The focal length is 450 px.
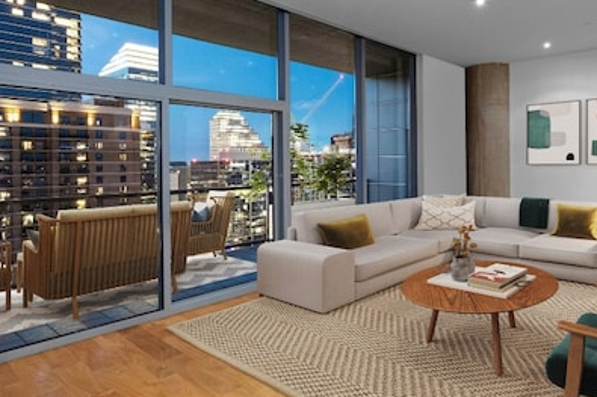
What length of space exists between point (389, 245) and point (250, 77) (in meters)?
2.17

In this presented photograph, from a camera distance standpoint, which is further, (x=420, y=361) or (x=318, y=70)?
(x=318, y=70)

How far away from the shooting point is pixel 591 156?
18.4 ft

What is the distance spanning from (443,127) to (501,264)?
12.4ft

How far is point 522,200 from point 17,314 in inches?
192

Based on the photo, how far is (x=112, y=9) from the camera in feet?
12.0

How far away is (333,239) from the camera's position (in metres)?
4.16

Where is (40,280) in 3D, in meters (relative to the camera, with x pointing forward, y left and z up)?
(3.62, 1.83, -0.58)

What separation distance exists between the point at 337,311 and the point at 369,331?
1.57ft

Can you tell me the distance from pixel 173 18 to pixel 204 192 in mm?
1542

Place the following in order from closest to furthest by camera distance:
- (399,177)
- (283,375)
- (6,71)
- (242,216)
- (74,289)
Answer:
1. (283,375)
2. (6,71)
3. (74,289)
4. (242,216)
5. (399,177)

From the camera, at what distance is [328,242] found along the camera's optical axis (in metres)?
4.18

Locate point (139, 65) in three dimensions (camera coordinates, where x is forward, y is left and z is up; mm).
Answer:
(3777, 1238, 1074)

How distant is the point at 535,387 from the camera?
2.28m

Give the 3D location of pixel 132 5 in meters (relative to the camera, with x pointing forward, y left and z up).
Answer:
(3.77, 1.30, 1.56)

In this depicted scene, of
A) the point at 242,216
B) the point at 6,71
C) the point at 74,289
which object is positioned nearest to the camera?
the point at 6,71

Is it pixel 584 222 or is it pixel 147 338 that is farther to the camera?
pixel 584 222

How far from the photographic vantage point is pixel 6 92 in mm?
3259

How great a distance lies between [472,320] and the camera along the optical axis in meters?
3.26

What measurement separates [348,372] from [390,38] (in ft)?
14.1

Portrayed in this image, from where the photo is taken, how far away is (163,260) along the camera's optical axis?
3968 mm

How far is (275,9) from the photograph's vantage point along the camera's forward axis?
15.2 ft

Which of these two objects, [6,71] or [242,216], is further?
[242,216]
